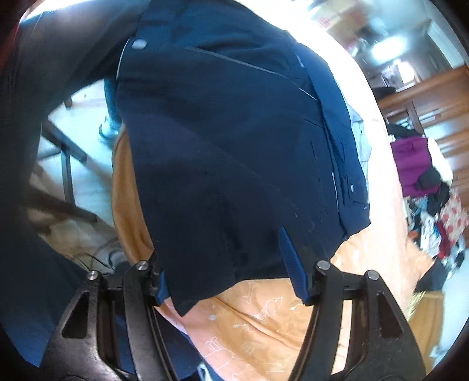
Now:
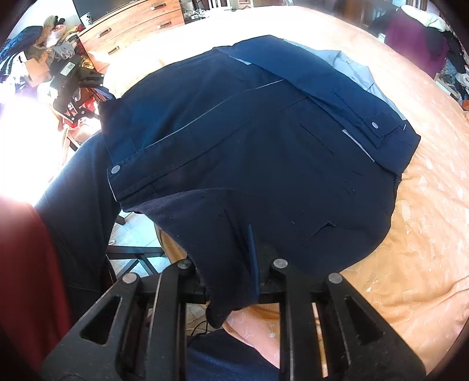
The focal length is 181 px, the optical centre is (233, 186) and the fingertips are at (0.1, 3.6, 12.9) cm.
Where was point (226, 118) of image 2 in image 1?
[268, 86]
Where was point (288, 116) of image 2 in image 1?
[307, 128]
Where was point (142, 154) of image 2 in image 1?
[177, 49]
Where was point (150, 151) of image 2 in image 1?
[186, 53]
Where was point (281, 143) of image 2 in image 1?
[293, 143]
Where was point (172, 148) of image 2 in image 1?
[209, 67]
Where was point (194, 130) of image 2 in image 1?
[236, 70]
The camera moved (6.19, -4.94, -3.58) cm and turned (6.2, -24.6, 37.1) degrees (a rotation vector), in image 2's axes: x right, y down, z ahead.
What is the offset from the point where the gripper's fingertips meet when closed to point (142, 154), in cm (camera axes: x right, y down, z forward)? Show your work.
Same point in image 1: (177, 49)
Lens distortion: too large to triangulate
Estimated depth ≈ 23.4 cm
Right of the camera ≈ -13.2 cm
Down from the camera ≈ -4.7 cm
Offset = (right, down, depth) - fingertips = (-13.2, -4.7, 23.4) - (0.1, 3.6, 12.9) = (-13.3, -8.3, 10.5) cm
Is that point where the fingertips would close? no
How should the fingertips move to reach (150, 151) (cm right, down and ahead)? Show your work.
Same point in image 1: (186, 53)
Lens distortion: too large to triangulate
Estimated depth ≈ 23.6 cm
Right of the camera ≈ -11.9 cm
Down from the camera ≈ -5.0 cm
Offset = (right, down, depth) - fingertips = (-11.9, -5.0, 23.6) - (0.1, 3.6, 12.9) = (-12.0, -8.6, 10.7) cm
Is that point where the fingertips would close? no
